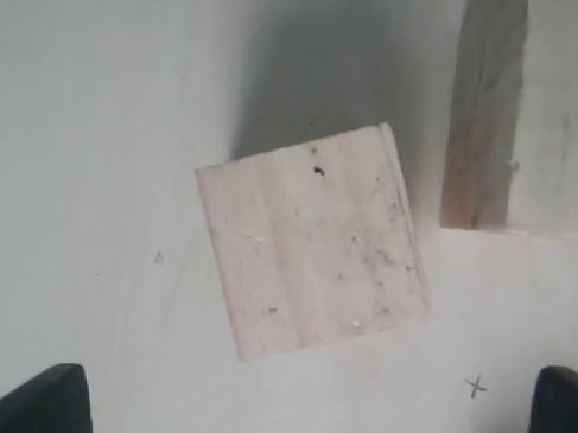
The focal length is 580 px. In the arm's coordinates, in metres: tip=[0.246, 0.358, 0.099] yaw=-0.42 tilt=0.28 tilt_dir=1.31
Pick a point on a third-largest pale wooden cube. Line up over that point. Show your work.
Third-largest pale wooden cube: pixel (310, 225)
Going straight down, the gripper lands at: (313, 336)
Offset right in the picture ≈ -0.002 m
Offset up in the picture ≈ 0.033 m
Picture right, in the arm's axes = (cos(yaw), sin(yaw)) = (cos(-0.42), sin(-0.42)) = (0.913, -0.408)
Picture up, in the arm's axes = (-sin(yaw), cos(yaw)) = (0.408, 0.913)
Move = offset right × picture right + offset up × picture up = -0.002 × (0.913, -0.408) + 0.033 × (0.408, 0.913) = (0.012, 0.031) m
Goal = tip + move = (0.246, 0.358) + (0.012, 0.031) = (0.258, 0.389) m
Length of the move = √(0.012² + 0.031²) = 0.033 m
Lined up before the move (within 0.02 m)? 0.033 ≥ 0.02, so no
